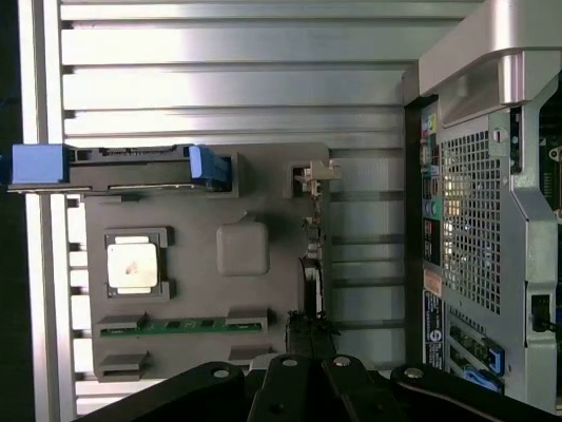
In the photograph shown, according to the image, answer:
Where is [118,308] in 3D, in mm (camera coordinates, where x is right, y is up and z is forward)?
(-145, -87, 373)

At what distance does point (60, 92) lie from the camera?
37.2 cm

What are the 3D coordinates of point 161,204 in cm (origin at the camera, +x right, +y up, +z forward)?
(-10.6, 0.6, 37.2)

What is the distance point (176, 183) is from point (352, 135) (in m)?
0.20

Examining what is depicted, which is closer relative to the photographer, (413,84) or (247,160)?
(413,84)

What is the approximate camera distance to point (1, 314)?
1262mm

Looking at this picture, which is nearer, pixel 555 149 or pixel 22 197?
pixel 555 149

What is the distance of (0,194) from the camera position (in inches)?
49.08

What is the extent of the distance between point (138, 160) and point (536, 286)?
0.22 m

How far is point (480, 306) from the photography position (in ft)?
0.87

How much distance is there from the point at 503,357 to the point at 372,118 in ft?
0.74

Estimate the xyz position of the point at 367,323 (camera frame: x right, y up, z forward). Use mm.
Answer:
(81, -104, 386)

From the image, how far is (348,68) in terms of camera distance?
0.37m

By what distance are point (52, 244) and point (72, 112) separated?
12.1cm

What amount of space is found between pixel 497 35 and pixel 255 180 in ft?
0.72

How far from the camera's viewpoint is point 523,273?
216 mm

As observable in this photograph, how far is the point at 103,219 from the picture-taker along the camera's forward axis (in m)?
0.37

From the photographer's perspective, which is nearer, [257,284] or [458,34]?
[458,34]

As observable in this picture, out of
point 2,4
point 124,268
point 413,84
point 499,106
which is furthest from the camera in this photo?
point 2,4

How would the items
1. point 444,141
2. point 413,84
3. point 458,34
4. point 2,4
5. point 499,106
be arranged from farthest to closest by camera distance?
1. point 2,4
2. point 413,84
3. point 444,141
4. point 458,34
5. point 499,106

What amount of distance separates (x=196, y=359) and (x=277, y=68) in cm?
27.4

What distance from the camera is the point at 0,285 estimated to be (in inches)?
49.54

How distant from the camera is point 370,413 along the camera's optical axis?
0.08 meters
